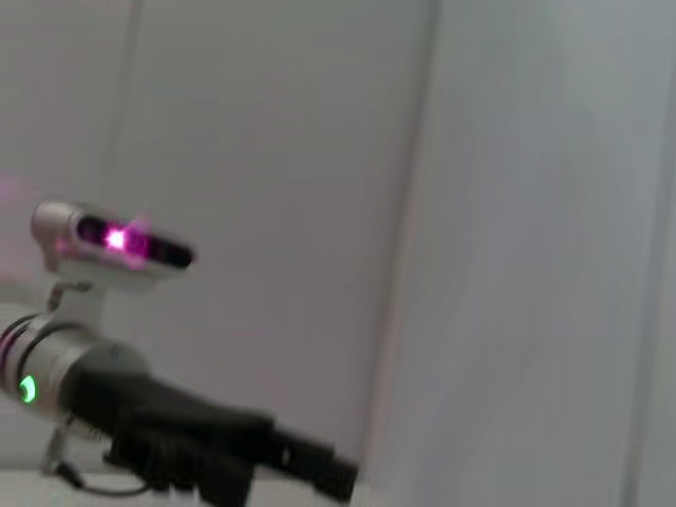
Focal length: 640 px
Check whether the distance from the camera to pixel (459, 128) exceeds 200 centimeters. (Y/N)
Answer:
N
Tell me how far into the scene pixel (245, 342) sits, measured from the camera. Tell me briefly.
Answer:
Approximately 79.8 centimeters.
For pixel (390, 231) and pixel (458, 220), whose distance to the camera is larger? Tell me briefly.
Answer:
Pixel (390, 231), by depth.
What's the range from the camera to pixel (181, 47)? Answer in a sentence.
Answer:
The depth is 74.9 centimeters.
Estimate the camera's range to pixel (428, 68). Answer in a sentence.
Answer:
The camera is 83.3 centimeters from pixel (428, 68).
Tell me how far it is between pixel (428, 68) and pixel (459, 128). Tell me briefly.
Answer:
Around 13.0 centimeters.
